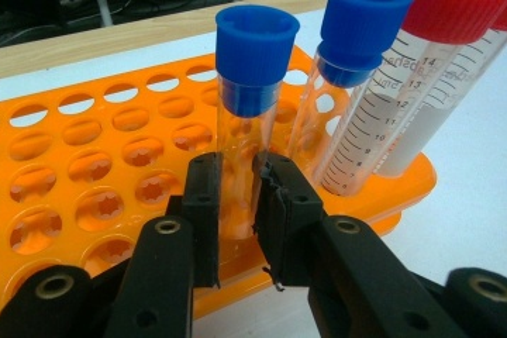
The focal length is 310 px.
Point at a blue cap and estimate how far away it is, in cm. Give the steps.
Pixel: (241, 34)
Opposite edges: (216, 61), (288, 61)
Size in the image = 288 − 216 = 72 px
Physical size ≈ 1.2 cm
Distance from the camera = focal length × physical size / size in the image = 310 × 1.2 / 72 = 5.2 cm
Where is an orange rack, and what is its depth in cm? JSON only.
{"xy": [48, 168], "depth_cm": 12.7}
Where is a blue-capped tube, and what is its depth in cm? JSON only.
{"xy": [244, 135], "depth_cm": 6.5}
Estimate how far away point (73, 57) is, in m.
0.30
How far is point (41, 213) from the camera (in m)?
0.11
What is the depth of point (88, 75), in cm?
24.8
